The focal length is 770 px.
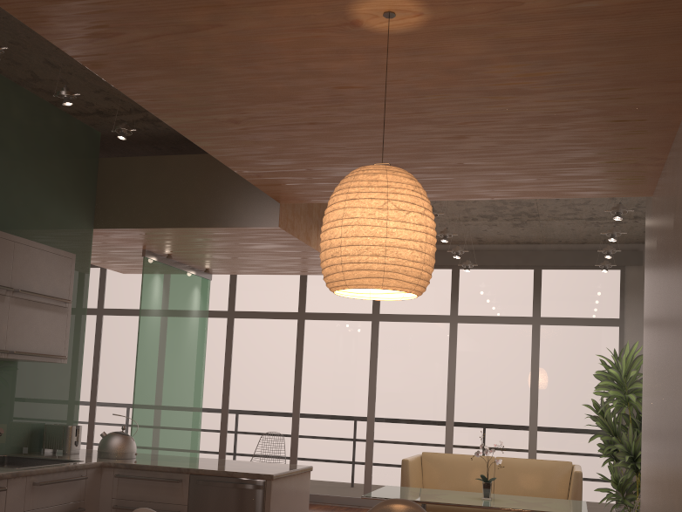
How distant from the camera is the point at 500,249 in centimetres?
966

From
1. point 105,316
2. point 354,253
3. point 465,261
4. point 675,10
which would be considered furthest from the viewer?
point 105,316

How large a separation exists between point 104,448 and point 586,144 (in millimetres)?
3660

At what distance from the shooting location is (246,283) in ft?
34.7

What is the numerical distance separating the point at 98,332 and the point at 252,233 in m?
5.92

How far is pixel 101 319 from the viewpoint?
1110 centimetres

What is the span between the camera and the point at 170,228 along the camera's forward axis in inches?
236

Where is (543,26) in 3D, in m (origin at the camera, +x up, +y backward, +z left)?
(0.84, -2.92, -0.75)

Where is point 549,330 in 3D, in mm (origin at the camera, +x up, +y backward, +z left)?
(-903, -9288, -2542)

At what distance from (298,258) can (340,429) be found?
3.60 meters

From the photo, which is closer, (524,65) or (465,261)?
(524,65)

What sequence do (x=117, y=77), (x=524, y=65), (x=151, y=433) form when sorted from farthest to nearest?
(x=151, y=433) → (x=117, y=77) → (x=524, y=65)

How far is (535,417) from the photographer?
9.12m

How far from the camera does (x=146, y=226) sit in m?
6.06

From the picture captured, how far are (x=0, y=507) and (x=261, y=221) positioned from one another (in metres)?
2.64

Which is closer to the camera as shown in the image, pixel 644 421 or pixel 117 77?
pixel 117 77

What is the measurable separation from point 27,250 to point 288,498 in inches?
89.3

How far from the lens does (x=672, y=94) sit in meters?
3.43

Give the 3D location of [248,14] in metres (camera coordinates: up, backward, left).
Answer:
(0.89, -2.97, 0.34)

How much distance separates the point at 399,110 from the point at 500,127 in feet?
1.78

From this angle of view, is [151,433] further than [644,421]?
Yes

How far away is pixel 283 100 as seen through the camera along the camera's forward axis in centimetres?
379

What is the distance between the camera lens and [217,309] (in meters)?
10.6
